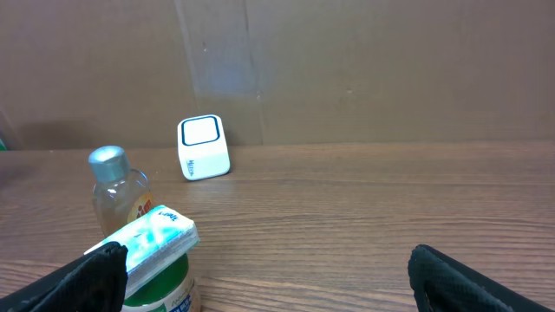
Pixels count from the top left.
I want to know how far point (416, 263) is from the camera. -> Point (416, 263) has a depth from the camera of 9.1 centimeters.
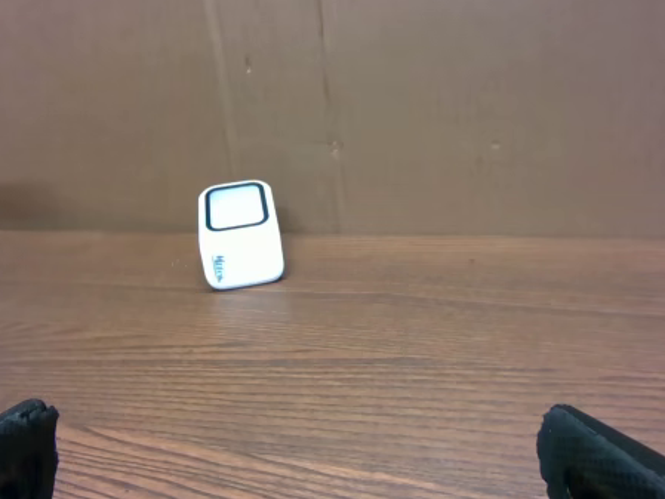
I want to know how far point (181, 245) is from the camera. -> Point (181, 245) has a depth from the camera of 67.4 centimeters.
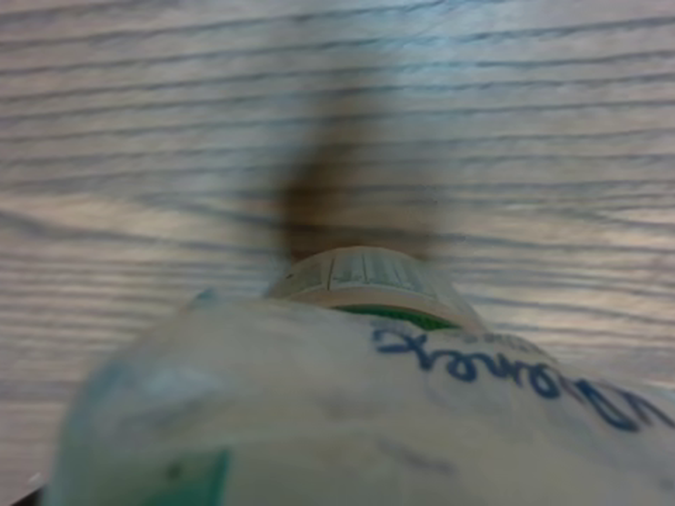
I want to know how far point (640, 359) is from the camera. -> Point (640, 359) has a depth from the camera of 17.1 centimeters.
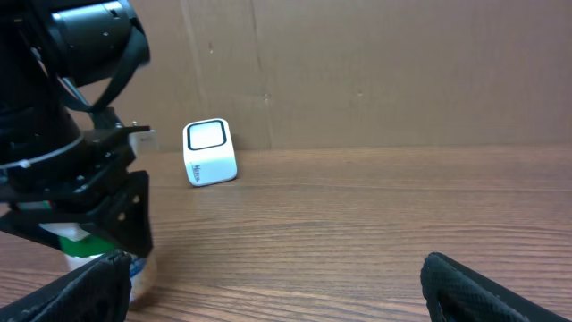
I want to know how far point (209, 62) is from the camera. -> Point (209, 62) has a depth from the camera of 60.5 centimeters.
